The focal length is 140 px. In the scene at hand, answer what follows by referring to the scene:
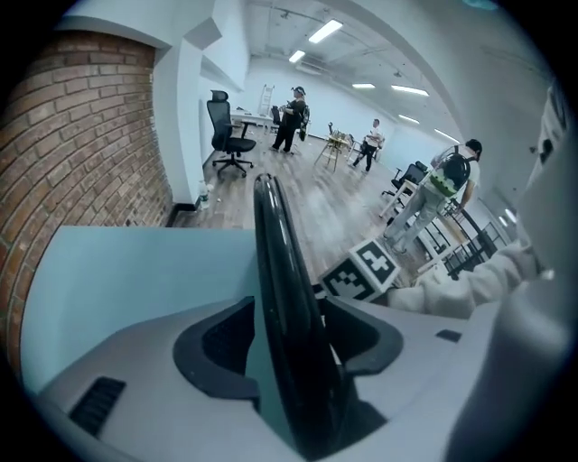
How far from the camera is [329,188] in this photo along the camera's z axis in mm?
2369

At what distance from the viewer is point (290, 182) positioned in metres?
2.140

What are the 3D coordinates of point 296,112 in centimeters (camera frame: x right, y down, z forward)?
(19.1, -247.7, 233.5)

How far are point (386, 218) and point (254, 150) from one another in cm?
317.2

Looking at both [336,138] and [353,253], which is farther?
[336,138]

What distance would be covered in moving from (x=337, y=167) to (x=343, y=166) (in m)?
0.436

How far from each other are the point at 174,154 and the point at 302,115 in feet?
9.080

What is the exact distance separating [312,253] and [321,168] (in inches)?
97.02

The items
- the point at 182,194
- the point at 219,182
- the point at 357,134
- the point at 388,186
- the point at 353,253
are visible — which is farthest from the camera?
the point at 357,134

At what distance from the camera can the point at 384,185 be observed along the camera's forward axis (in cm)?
372.7

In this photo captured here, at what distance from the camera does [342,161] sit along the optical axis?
416.5cm

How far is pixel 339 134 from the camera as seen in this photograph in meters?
2.586

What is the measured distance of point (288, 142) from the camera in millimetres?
3012

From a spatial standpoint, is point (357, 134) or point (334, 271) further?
point (357, 134)

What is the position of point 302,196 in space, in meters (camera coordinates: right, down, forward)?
(0.225, -0.491, 1.948)

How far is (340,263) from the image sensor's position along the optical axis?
0.159 m

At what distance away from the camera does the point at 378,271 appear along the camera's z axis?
13.8 centimetres

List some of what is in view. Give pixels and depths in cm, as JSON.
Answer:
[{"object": "office chair", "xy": [226, 135], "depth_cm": 143.2}]
